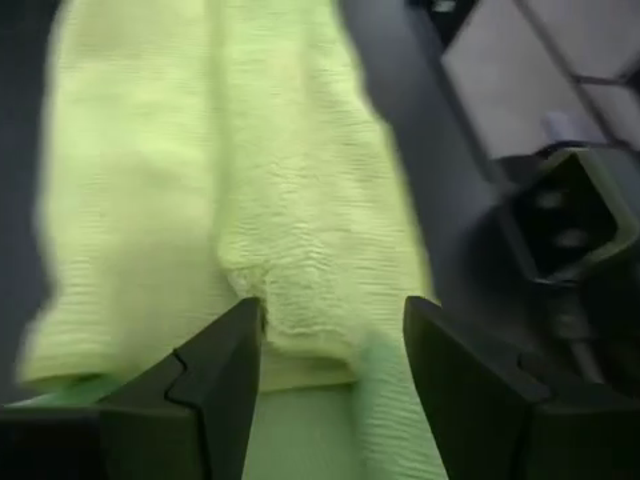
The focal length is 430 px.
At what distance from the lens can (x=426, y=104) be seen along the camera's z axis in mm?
223

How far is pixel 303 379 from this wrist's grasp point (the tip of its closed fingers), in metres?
0.032

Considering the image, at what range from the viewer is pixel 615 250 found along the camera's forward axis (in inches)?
6.02

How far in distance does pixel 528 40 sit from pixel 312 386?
2.401m

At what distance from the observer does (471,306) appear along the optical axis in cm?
16.4

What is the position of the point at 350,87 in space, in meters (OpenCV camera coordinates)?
(0.013, -0.068, 0.193)

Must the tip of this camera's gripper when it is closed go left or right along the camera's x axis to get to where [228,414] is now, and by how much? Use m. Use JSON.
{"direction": "left", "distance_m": 0.019}

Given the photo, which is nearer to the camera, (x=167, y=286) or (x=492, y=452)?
(x=492, y=452)

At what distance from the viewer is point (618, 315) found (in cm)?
16.3

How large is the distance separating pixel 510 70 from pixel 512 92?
162mm

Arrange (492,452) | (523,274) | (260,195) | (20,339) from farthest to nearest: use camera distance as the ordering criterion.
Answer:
(523,274), (260,195), (20,339), (492,452)

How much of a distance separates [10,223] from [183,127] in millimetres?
67

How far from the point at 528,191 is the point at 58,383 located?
180 mm

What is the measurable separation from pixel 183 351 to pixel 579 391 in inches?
2.42

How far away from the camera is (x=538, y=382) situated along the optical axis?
65 mm

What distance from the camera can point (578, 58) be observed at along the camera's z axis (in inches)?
84.96

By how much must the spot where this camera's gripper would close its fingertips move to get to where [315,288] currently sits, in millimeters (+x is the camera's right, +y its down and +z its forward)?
(-5, -5, 25)

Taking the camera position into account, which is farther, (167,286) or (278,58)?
(278,58)

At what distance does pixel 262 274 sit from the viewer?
13.1 centimetres

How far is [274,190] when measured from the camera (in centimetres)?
14.8

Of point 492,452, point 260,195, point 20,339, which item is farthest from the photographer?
point 260,195

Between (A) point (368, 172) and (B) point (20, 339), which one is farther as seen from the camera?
(A) point (368, 172)

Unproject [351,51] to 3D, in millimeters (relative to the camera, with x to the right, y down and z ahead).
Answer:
(16, -100, 229)

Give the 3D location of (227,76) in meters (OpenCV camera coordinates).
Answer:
(-0.038, -0.066, 0.174)

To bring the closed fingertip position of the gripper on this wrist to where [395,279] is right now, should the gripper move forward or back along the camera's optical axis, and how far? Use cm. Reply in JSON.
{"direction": "forward", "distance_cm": 4.4}

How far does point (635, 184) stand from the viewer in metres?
0.160

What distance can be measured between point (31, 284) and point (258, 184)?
76 mm
